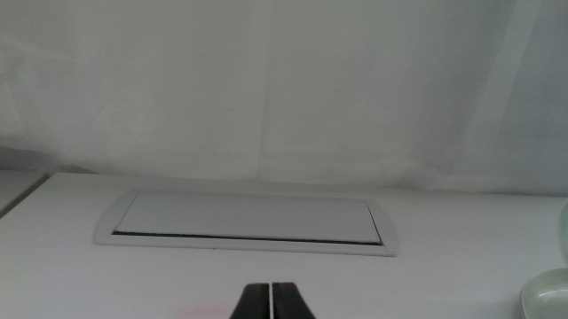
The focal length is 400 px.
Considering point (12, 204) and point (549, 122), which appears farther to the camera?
point (549, 122)

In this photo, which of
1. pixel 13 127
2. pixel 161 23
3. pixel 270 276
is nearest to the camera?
pixel 270 276

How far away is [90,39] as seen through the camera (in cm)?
48.6

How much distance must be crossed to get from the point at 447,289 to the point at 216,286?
0.222 metres

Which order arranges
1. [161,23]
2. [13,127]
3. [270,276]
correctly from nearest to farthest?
[270,276]
[161,23]
[13,127]

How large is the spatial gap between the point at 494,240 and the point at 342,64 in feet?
0.915

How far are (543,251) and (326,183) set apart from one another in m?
0.277

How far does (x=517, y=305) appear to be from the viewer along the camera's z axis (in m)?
0.377

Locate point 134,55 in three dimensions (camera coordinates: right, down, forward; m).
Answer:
(-0.188, -0.130, 0.494)

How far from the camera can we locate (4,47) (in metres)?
0.494

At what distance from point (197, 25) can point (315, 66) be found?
14.9cm

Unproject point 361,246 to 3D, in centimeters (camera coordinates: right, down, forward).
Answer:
(8.1, 9.4, 44.3)

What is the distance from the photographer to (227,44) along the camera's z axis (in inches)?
19.09

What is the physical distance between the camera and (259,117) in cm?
53.2

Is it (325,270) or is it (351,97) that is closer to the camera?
(325,270)

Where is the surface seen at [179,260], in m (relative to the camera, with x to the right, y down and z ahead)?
(-0.109, 0.100, 0.404)

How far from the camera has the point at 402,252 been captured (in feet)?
1.448

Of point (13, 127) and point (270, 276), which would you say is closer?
point (270, 276)

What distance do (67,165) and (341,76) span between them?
402 mm

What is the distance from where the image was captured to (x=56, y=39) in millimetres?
487

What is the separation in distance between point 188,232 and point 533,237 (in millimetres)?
409

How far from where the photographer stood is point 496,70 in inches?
20.08

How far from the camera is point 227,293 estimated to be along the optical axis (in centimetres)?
36.7
